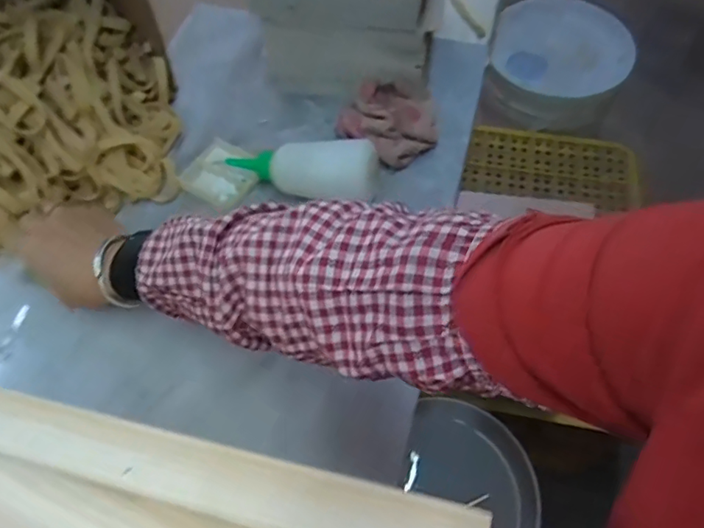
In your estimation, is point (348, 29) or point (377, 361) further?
point (348, 29)

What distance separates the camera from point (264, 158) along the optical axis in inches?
21.56

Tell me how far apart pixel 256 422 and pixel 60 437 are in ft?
0.77

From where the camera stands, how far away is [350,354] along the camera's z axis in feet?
0.97

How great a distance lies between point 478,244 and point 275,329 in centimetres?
14.7

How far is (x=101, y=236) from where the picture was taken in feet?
1.56

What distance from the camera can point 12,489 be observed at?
227 millimetres

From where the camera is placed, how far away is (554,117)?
1164mm

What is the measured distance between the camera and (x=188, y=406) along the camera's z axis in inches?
17.79

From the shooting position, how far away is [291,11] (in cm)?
55.3

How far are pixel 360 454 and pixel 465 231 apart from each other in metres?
0.25

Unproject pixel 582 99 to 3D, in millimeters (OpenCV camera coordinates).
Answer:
(465, -331, 1090)

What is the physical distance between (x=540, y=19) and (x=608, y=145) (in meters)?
0.30

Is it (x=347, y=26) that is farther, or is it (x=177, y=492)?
(x=347, y=26)

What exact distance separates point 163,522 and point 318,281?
135mm

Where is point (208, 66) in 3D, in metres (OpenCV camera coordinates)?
(-0.176, -0.244, 0.667)

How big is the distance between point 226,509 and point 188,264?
210 millimetres

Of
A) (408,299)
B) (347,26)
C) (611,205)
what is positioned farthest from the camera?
(611,205)

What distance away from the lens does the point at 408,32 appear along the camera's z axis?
545 millimetres

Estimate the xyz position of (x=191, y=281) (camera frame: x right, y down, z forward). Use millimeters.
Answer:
(-113, 12, 382)

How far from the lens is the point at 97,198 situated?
1.801ft

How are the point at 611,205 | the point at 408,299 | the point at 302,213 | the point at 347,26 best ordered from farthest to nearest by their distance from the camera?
the point at 611,205, the point at 347,26, the point at 302,213, the point at 408,299

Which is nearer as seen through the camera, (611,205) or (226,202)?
(226,202)
